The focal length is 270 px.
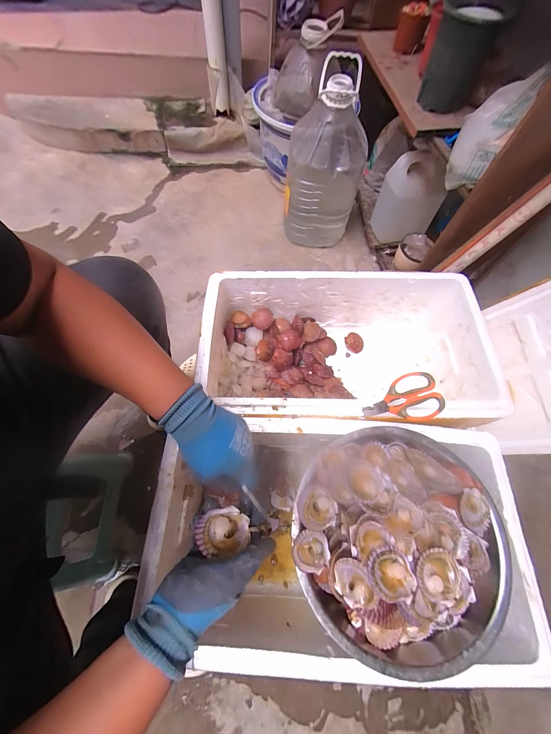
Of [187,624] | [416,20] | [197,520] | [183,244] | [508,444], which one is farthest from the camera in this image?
[183,244]

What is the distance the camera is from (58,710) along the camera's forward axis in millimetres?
222

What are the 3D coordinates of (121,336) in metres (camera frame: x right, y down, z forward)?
(-0.183, -0.036, 0.317)

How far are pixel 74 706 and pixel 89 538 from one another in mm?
620

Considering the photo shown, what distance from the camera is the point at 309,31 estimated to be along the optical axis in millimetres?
839

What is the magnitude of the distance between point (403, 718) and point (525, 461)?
69.0 centimetres

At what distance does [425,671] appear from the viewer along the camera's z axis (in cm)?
41.7

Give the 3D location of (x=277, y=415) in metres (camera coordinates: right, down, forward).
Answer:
(0.004, 0.104, 0.570)

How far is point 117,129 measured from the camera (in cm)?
132.8

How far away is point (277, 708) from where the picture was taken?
1.916 ft

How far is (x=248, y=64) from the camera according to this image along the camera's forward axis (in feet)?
4.128

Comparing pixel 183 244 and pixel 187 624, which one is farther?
pixel 183 244

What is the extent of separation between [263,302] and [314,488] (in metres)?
0.536

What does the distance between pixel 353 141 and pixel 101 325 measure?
102.1 centimetres

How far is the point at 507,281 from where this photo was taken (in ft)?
2.914

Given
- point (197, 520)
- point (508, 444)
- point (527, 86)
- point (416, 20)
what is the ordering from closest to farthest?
point (197, 520), point (527, 86), point (508, 444), point (416, 20)

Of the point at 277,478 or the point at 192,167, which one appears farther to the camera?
the point at 192,167

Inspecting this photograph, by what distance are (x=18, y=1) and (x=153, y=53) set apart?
3.382ft

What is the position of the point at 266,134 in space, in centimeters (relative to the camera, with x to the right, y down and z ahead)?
(-3.5, -93.2, 106.9)

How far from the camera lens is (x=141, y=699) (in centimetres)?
23.3

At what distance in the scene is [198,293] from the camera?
3.395ft

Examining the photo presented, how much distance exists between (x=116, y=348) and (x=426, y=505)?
21.46 inches
